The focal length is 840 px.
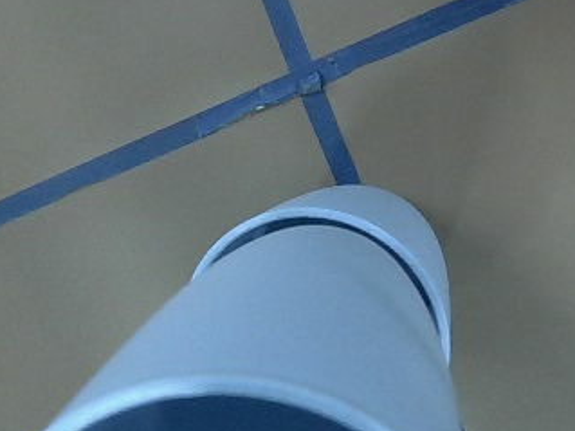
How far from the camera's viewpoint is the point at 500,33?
1.003 feet

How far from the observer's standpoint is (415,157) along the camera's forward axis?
1.062 feet

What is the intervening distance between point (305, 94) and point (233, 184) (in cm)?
4.8

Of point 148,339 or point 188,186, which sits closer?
point 148,339

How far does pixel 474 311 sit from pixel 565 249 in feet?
0.143

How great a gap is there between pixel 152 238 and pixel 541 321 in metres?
0.163

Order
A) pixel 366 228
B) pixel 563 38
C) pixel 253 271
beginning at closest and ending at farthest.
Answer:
1. pixel 253 271
2. pixel 366 228
3. pixel 563 38

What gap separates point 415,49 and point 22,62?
160 mm

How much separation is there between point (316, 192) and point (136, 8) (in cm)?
10.2

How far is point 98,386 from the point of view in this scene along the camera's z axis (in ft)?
0.433

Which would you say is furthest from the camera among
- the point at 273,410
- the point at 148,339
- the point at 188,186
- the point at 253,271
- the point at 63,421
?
the point at 188,186

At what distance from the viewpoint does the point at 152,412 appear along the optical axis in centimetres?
17.3

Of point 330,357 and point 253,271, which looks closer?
point 330,357

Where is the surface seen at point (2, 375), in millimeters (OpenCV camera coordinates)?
(-125, 71, 392)

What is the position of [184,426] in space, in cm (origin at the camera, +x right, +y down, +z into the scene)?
(-2.2, 4.5, 18.4)

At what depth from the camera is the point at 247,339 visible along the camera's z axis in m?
0.130

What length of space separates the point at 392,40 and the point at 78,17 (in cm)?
12.5

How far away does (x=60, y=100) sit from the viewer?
0.355 m

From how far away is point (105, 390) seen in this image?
126 millimetres

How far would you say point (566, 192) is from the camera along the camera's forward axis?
0.311 meters

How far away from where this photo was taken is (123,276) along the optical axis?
367 millimetres

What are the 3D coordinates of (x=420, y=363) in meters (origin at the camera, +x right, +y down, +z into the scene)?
(0.024, 0.027, 0.151)

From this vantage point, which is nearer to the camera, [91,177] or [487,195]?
[487,195]
